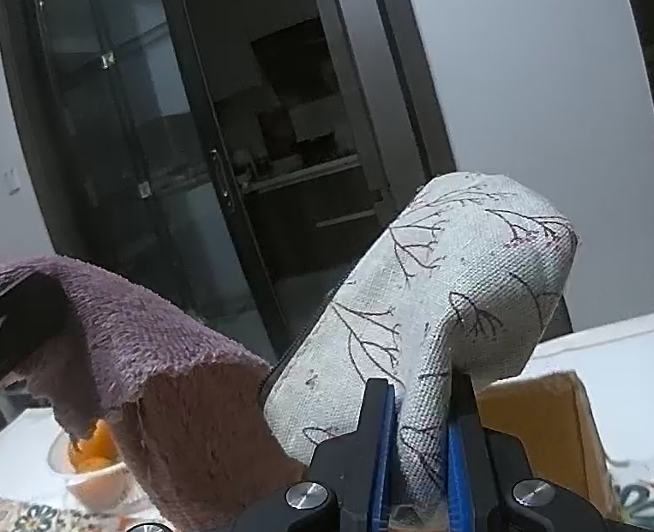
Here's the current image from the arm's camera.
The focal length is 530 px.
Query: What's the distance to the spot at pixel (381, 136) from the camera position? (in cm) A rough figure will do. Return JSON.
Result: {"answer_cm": 164}
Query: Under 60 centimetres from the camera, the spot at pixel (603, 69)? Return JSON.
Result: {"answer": false}
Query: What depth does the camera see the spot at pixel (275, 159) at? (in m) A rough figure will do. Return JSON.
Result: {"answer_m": 3.92}
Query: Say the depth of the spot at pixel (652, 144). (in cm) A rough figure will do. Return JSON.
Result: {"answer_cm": 123}
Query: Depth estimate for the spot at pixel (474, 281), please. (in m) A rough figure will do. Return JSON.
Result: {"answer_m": 0.11}
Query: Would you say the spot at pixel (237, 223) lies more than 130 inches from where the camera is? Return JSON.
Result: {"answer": false}
